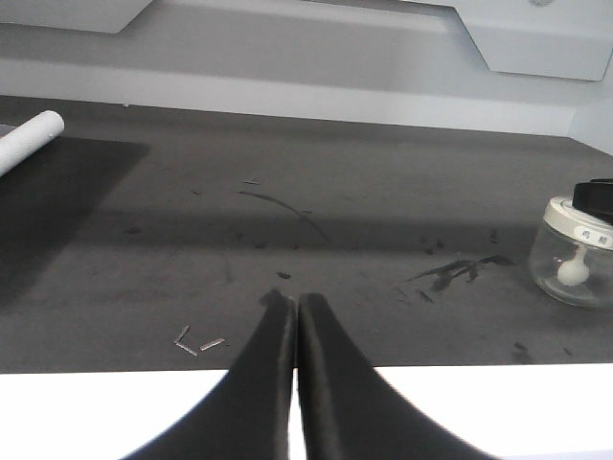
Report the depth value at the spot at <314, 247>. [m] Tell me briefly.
The scene depth at the spot at <314, 247> is 0.482 metres.

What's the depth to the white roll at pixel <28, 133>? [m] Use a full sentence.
The range from the camera to the white roll at pixel <28, 133> is 0.601 metres.

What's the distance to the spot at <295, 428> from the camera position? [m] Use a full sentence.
The camera sees the spot at <295, 428> at a depth of 0.261 metres.

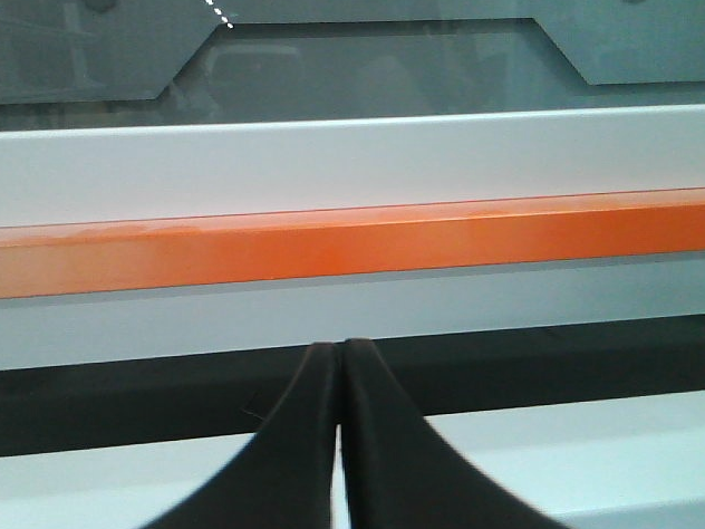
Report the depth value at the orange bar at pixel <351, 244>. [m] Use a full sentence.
The scene depth at the orange bar at pixel <351, 244> is 0.220 metres.

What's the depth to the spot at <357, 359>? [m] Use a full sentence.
The range from the camera to the spot at <357, 359> is 0.105 metres.

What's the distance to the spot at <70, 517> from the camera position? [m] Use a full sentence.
The camera sees the spot at <70, 517> at a depth of 0.220 metres.

